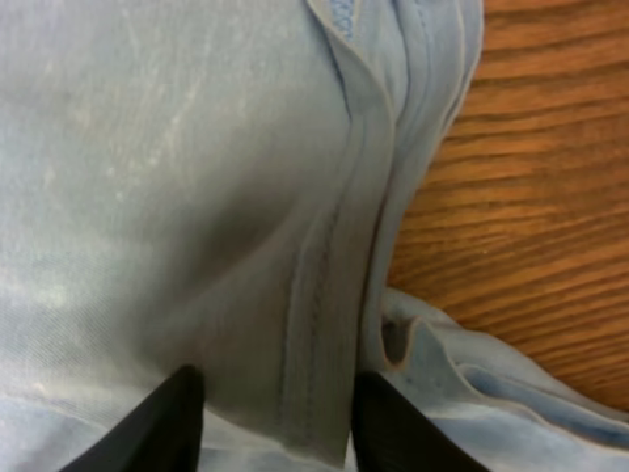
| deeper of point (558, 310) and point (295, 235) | point (558, 310) |
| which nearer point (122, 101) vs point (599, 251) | point (122, 101) |
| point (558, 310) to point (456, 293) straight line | 32 millimetres |
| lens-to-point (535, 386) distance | 130 millimetres |
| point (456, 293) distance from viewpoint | 132 millimetres |
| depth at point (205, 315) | 113 millimetres |
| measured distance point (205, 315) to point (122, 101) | 61 millimetres |
